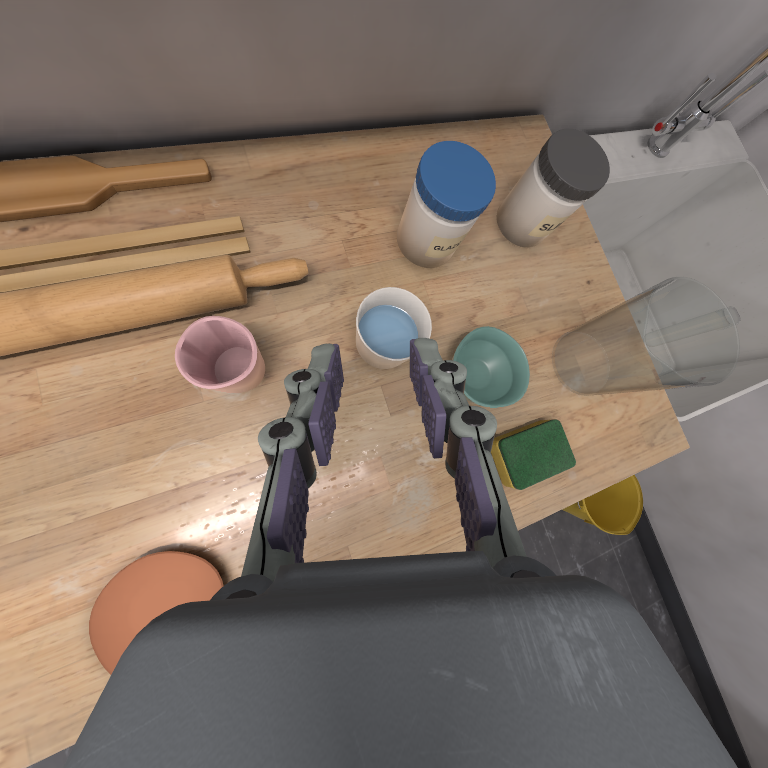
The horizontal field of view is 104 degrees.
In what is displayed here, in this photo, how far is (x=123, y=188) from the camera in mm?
361

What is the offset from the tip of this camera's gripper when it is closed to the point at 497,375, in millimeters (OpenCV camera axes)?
(160, -9, 268)

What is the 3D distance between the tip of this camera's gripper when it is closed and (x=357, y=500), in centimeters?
25.9

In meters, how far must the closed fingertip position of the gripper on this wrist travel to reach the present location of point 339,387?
0.019

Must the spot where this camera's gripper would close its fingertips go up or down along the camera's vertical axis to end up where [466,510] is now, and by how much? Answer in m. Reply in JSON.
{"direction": "down", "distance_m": 0.038}

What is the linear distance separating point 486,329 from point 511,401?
9.6cm

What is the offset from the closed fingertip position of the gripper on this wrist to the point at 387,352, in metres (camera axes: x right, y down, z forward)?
(0.008, -0.036, 0.219)

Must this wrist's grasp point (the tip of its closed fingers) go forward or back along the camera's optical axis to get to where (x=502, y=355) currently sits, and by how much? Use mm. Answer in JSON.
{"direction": "forward", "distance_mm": 263}

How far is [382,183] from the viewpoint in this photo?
44.0 cm

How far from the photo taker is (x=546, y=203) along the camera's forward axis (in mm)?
386

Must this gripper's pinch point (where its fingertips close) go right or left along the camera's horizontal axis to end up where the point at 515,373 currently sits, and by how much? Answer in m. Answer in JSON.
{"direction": "right", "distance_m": 0.178}

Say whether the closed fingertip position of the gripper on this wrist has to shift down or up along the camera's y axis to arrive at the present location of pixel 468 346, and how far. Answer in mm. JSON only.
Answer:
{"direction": "up", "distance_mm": 48}

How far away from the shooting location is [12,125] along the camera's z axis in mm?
329

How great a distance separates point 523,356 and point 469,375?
0.233 feet

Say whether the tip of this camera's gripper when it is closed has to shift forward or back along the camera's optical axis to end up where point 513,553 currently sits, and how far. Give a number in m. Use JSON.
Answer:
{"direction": "back", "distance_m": 0.072}

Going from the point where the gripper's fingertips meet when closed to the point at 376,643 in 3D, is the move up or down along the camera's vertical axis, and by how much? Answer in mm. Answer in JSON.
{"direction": "down", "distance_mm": 37}

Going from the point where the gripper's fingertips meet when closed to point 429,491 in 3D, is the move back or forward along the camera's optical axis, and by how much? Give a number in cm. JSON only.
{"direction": "forward", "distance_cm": 23.3}

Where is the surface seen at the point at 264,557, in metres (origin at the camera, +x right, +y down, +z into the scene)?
(-0.028, 0.041, 0.069)

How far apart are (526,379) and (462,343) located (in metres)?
0.095

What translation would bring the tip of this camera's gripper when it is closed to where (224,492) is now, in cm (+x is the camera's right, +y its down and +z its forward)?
(-17.4, 12.3, 19.0)
